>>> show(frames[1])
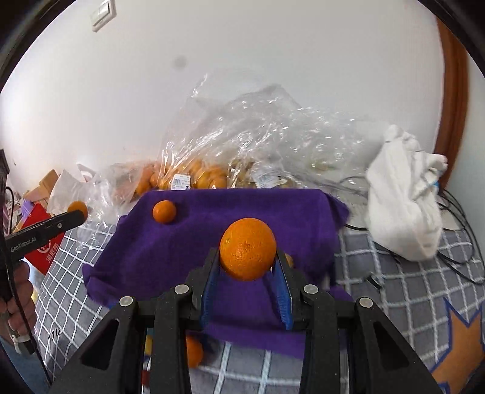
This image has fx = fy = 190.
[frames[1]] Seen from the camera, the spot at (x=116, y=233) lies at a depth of 260 mm.
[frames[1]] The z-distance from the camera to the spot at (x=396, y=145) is 205 mm.
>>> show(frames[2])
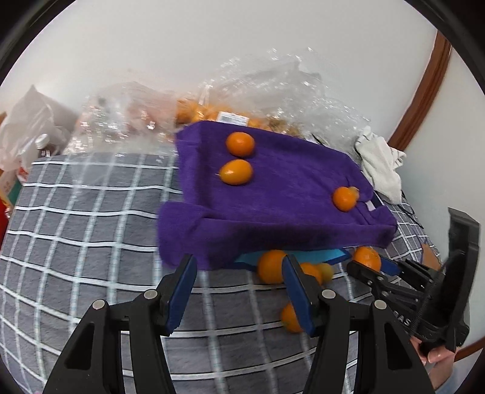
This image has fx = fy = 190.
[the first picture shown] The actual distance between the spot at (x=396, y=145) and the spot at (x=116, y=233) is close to 474 mm.
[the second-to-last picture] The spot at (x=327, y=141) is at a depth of 308 mm.
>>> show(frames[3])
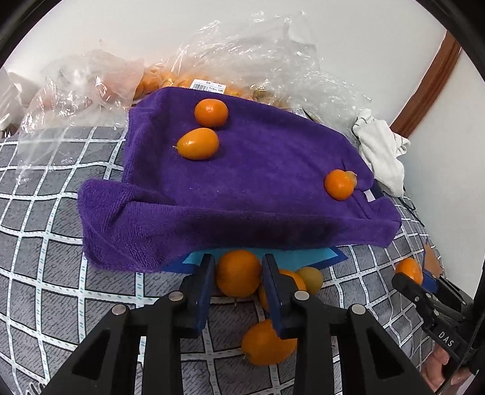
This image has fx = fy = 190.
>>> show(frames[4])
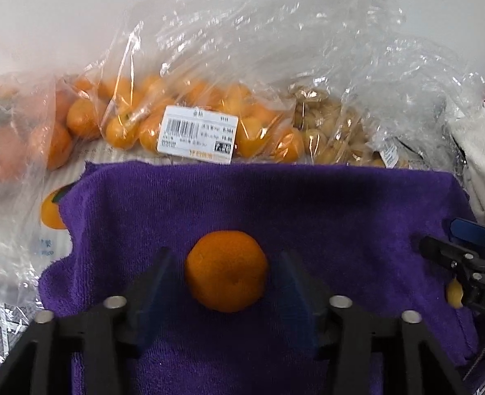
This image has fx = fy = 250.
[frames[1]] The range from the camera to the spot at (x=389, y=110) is 274 mm.
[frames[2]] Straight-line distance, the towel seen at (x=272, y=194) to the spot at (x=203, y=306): 167 mm.
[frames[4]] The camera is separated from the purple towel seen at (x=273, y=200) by 158 mm.
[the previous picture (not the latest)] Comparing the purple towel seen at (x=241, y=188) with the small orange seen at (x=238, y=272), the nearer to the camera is the small orange.
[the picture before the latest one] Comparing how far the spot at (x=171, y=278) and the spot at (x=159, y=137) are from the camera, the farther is the spot at (x=159, y=137).
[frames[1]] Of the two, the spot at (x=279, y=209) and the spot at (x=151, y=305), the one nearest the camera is the spot at (x=151, y=305).
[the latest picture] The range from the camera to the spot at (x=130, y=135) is 175 mm.
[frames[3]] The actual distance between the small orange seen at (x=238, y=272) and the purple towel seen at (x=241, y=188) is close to 93 mm.
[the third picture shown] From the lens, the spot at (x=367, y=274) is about 172 mm away.
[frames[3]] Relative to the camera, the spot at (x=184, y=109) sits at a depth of 220 mm.
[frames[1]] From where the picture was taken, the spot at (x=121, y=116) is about 376 mm away.
